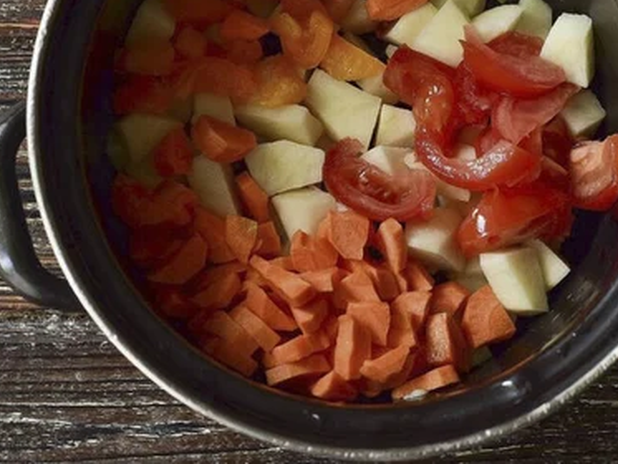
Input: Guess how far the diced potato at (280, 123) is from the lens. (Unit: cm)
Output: Roughly 68.3cm from the viewpoint.
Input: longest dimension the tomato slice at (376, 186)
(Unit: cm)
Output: I make the tomato slice at (376, 186) about 4.5cm.
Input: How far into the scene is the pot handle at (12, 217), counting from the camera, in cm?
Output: Roughly 62.7cm.
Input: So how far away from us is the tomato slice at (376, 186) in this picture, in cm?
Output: Roughly 68.2cm from the viewpoint.
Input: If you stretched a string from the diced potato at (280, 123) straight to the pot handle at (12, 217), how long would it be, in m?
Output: My estimate is 0.112m.
